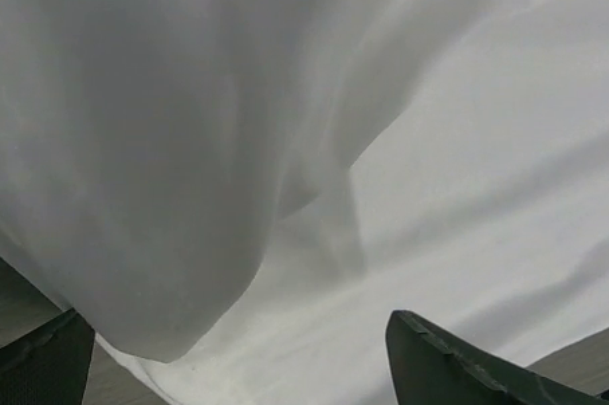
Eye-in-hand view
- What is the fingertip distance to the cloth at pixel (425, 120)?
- 71 millimeters.
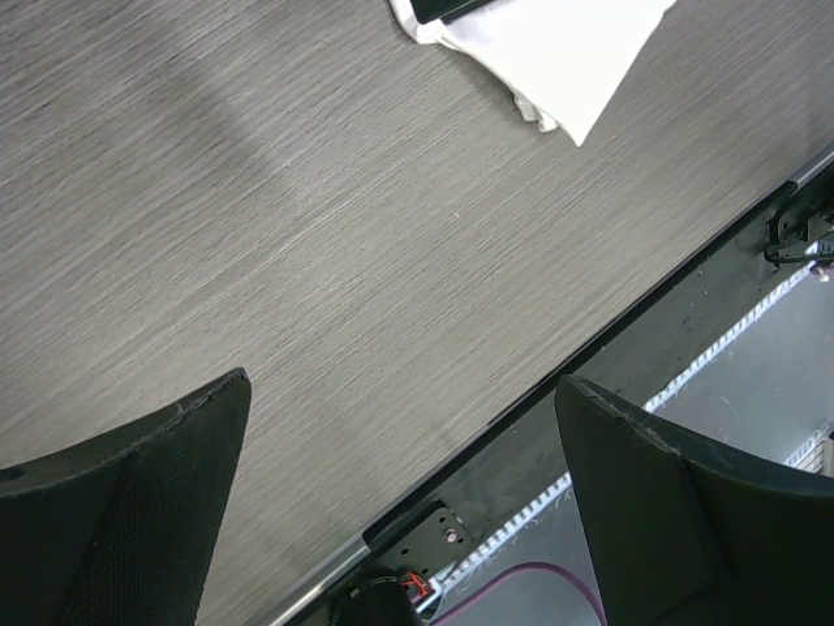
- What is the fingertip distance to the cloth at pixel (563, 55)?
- 244 millimeters.
